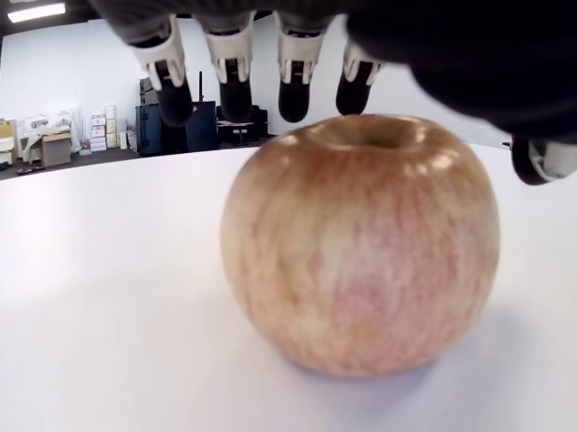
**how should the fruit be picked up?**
wrap the fingers around its sides and grip gently so it doesn't bruise or roll away.

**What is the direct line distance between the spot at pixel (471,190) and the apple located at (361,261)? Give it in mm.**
about 31 millimetres

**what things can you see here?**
an apple, robot fingers, a white table, boxes in the background

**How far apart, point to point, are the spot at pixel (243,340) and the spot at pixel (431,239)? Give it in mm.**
about 74 millimetres

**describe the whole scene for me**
a robot hand with black fingertips is hovering over a piece of fruit on a white surface. behind it is a room with white walls, some stacked boxes and dark equipment. a bright light is on overhead at the upper left.

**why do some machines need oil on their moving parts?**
oil cuts down friction so the parts wear less and don't overheat.

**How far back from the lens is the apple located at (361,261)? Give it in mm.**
about 68 millimetres

